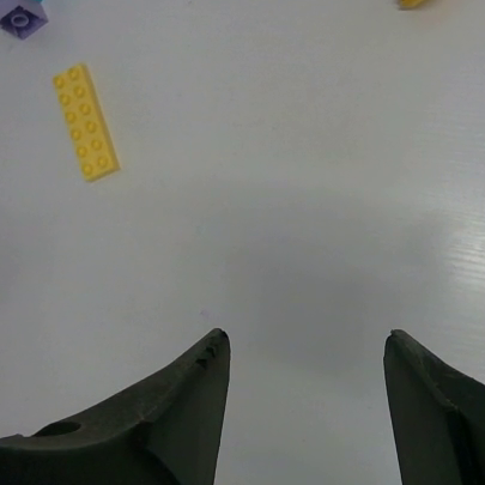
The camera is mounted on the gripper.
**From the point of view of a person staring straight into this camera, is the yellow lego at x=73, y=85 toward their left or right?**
Right.

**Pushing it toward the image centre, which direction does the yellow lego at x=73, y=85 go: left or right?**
Right.

